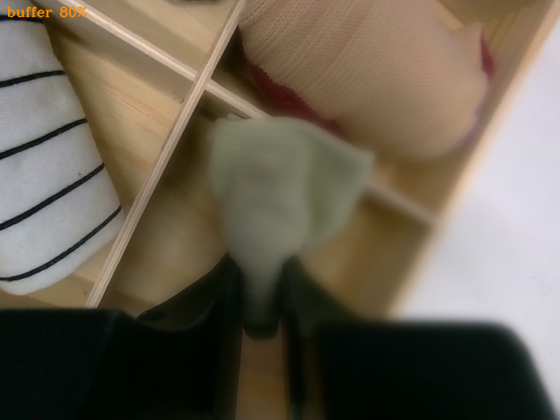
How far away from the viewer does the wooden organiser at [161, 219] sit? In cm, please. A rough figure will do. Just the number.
15
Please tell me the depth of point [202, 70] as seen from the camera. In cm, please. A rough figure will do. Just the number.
11
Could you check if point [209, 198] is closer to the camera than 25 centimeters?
yes
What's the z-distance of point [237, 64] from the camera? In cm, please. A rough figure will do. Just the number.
15
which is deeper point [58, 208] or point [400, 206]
point [400, 206]
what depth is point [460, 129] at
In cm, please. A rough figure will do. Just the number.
13
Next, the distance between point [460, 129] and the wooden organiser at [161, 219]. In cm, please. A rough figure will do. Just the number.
13
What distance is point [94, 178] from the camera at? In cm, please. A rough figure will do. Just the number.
12
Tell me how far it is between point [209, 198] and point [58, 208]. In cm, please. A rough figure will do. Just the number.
6
